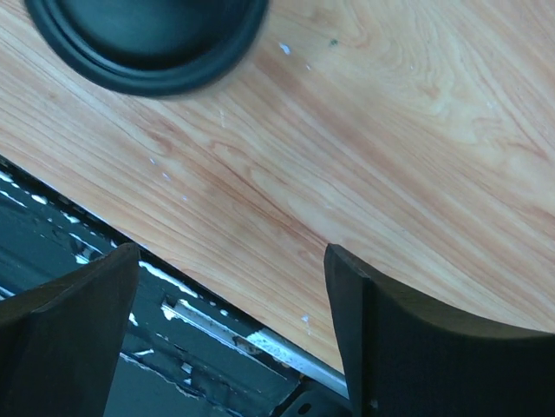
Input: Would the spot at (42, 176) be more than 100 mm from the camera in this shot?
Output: yes
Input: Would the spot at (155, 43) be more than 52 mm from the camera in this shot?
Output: yes
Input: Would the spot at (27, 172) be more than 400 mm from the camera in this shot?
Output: no
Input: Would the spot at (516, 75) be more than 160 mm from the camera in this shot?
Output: yes
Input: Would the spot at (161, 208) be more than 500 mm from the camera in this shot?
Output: no
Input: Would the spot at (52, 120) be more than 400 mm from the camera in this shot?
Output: no
